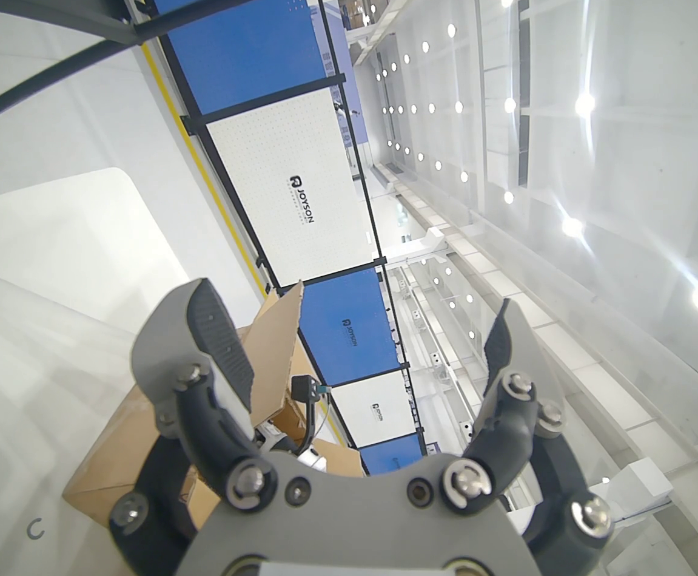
**How far away does the point at 452,162 sit from the point where this was shot? Measure in m. A rough figure will do. Leave out the unit.**
11.0

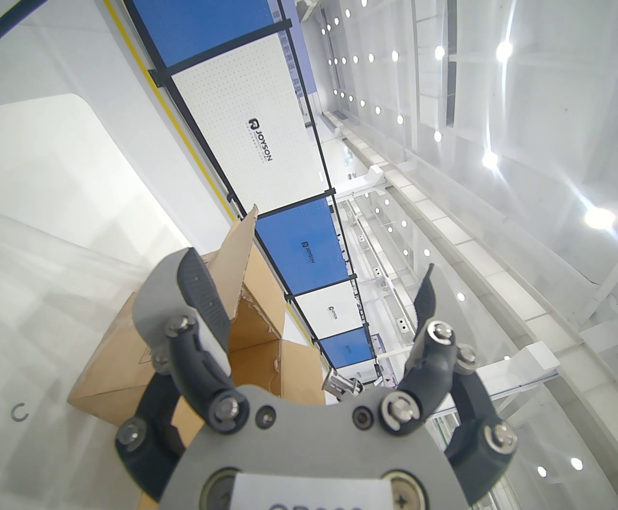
**How far away does the box near 275,357 sit from the point where this was shot? Measure in m. A rough figure will do. Leave out the unit.**
0.6

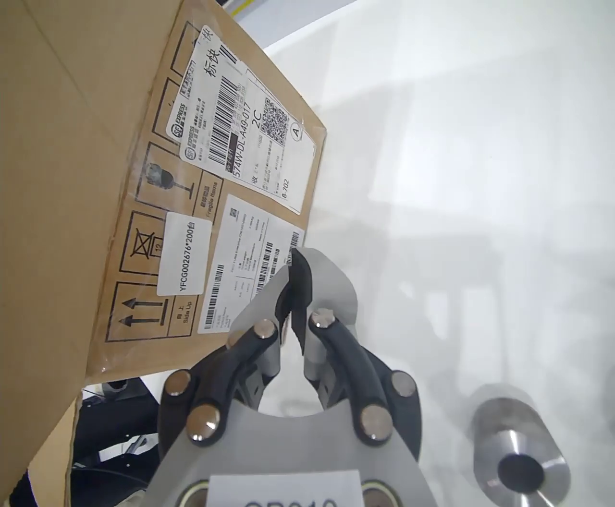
**How far away does the point at 275,245 sit from the point where this was shot? Measure in m. A rough figure will do. Leave out the unit.**
0.2

